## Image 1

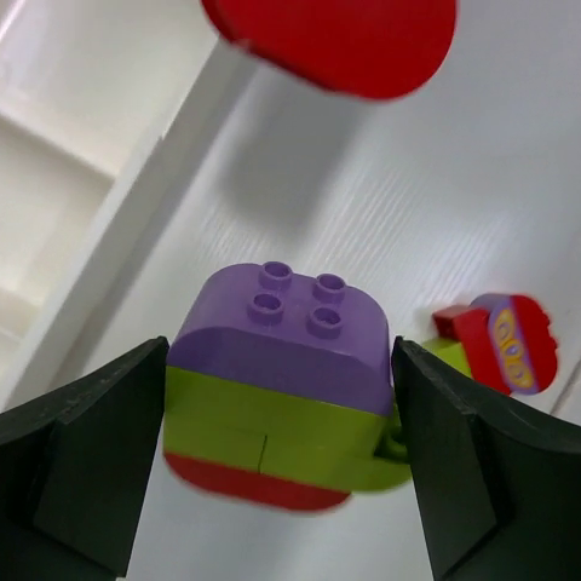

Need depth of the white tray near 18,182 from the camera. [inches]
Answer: Approximately 10.7 in
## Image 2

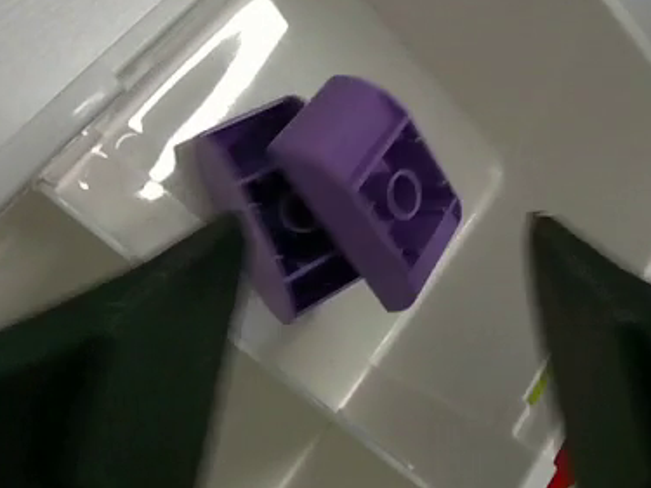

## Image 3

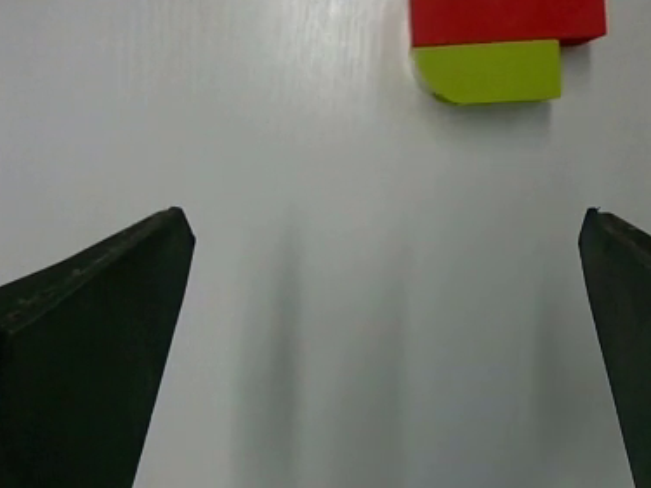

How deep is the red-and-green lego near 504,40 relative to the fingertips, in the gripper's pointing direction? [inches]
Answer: Approximately 3.3 in
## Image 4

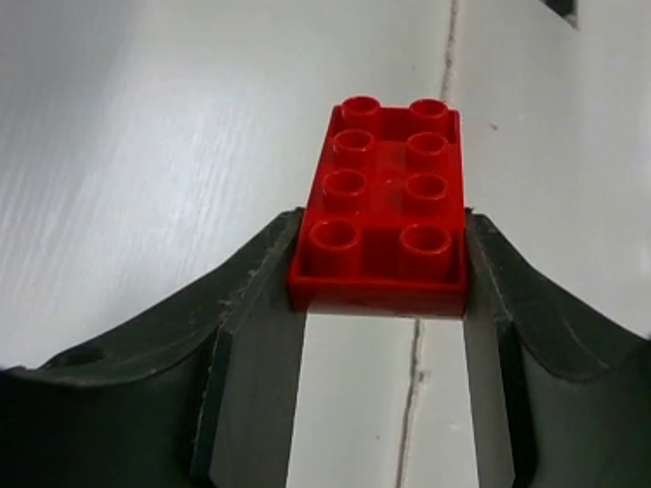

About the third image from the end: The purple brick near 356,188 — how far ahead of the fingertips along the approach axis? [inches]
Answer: Approximately 0.8 in
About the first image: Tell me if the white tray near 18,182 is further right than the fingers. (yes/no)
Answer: No
